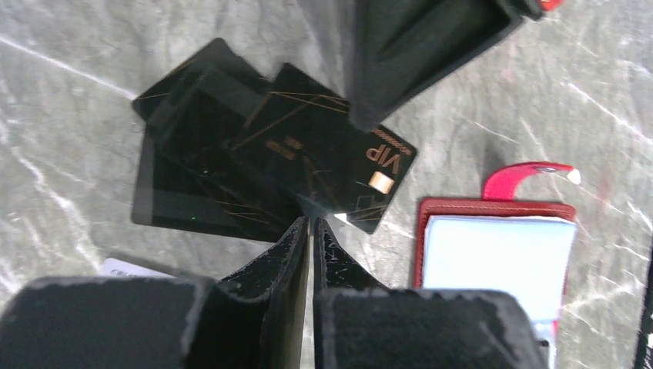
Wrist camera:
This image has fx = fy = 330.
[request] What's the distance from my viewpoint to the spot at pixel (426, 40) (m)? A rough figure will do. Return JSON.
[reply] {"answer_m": 0.13}
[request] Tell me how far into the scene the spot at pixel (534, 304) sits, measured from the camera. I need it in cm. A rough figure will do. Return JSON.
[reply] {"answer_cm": 20}
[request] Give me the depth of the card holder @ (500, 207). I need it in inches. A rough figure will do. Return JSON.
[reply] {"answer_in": 8}
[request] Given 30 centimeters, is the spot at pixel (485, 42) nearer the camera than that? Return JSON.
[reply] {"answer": true}
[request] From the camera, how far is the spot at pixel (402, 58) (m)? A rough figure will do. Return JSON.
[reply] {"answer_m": 0.14}
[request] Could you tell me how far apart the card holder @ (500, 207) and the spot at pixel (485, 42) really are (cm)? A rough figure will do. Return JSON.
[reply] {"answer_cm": 11}
